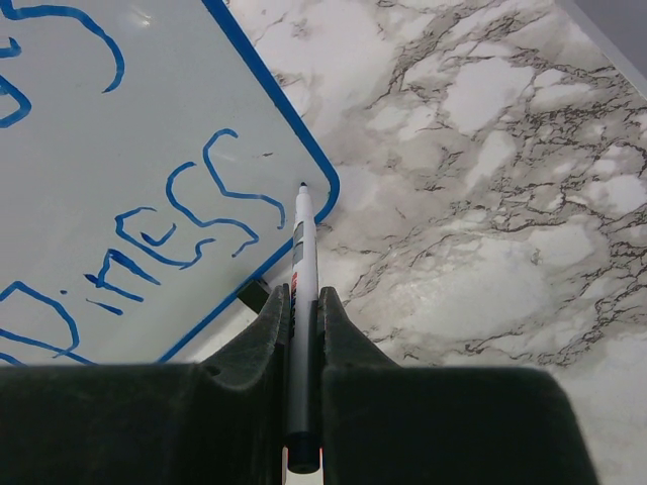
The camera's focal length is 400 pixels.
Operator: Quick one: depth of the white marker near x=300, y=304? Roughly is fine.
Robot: Its depth is about 13 centimeters.
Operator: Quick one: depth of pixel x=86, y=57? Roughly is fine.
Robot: Its depth is about 12 centimeters.
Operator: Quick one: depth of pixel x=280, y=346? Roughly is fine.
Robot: Its depth is about 9 centimeters.
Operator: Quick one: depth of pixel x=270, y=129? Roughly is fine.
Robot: Its depth is about 17 centimeters.
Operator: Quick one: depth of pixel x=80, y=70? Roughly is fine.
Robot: Its depth is about 12 centimeters.
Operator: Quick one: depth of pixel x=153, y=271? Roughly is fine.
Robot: Its depth is about 18 centimeters.
